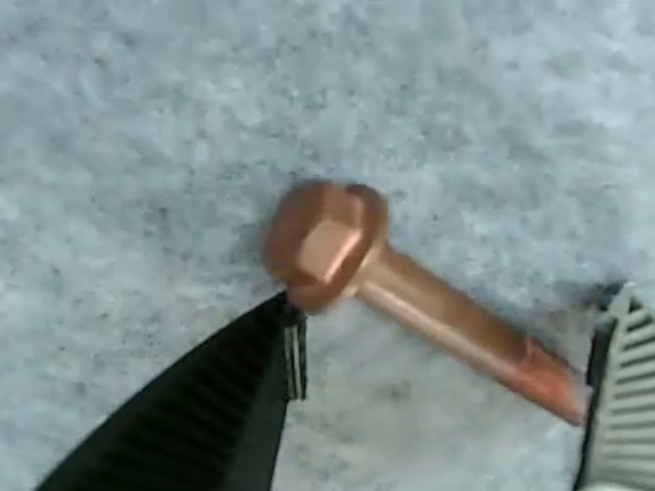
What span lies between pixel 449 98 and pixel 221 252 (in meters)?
0.046

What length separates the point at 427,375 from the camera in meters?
0.138

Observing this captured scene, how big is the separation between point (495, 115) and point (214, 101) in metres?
0.039

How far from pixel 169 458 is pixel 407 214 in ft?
0.160

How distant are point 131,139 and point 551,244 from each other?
67 mm

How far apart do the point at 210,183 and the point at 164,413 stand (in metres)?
0.034

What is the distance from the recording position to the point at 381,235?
0.104m

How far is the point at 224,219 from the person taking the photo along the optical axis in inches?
4.46

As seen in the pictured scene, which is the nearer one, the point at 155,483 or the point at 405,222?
the point at 155,483

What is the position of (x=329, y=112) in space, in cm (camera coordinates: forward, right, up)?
(9.8, 0.0, 1.9)

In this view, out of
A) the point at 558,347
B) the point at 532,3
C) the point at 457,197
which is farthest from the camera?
the point at 558,347

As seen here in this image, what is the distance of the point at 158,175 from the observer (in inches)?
4.25

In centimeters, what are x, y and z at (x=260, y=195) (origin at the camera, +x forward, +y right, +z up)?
(11.0, -1.0, 0.8)

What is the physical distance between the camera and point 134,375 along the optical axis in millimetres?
142

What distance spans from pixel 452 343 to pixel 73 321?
0.069m

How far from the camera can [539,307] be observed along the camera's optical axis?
12.3 centimetres

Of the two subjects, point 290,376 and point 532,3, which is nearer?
point 532,3

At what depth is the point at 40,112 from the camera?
0.333ft

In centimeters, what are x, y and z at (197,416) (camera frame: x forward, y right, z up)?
(9.9, -1.8, -2.3)

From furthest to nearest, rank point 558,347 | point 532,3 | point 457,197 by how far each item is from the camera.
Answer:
point 558,347 > point 457,197 > point 532,3

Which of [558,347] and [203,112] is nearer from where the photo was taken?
[203,112]

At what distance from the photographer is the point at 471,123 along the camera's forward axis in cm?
9.8

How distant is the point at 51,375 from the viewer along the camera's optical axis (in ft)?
0.472
